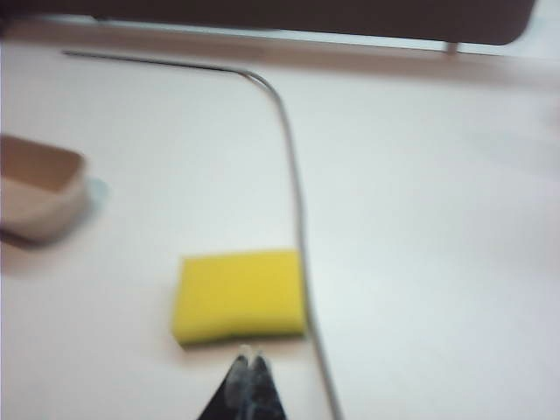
1. Which of the two, the spot at (97, 369) or the spot at (542, 159), is further from the camera?
The spot at (542, 159)
2. Compute the depth of the spot at (302, 287) in camera coordinates. Round it.
~36 cm
3. Which is farther from the spot the photo was taken from, the spot at (220, 144) or the spot at (435, 262)?
The spot at (220, 144)
4. Depth to the spot at (248, 24), please. Round it.
~73 cm
5. How far is the spot at (111, 47) from me, looking through this camera? Round it.
~78 cm
6. how far is it the spot at (302, 287) to the spot at (542, 159)
Round it.
~33 cm
